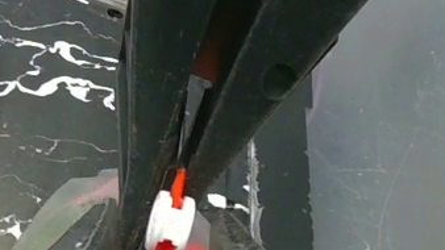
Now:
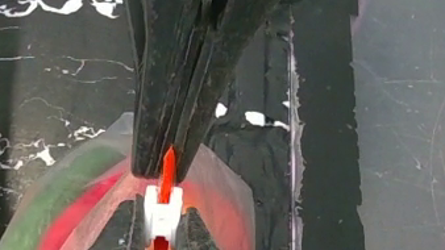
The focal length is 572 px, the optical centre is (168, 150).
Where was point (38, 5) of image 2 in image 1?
[16, 87]
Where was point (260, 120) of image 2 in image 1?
[221, 202]
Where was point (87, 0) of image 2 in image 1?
[62, 84]
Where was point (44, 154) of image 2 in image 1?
[14, 229]
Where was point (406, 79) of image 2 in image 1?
[355, 168]
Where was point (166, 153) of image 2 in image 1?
moved
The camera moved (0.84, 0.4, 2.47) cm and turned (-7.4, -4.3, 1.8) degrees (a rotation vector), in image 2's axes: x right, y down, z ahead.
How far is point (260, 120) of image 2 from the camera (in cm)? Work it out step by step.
Same point in image 1: (221, 202)
Lens distortion: small
With the camera's turn undone = (221, 202) rotated by (7.4, 4.3, -1.8) degrees = (265, 126)
Shift in y = 126 - 120 = 6 px, too small to triangulate
Depth by eye ~ 45.7 cm
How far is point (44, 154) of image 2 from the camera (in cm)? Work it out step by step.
Same point in image 1: (14, 229)
Lens distortion: small
With the camera's turn undone = (14, 229) rotated by (7.4, 4.3, -1.8) degrees = (62, 158)
Shift in x = 62 - 44 = 18 px
Pixels from centre = 62 - 168 = -106 px
Depth = (focal length * move right - pixels from centre * move ahead) / shift = (572 * 0.84 - (-106) * 2.47) / 18 = (480.48 - (-261.82)) / 18 = 742.3 / 18 = 41.2 cm
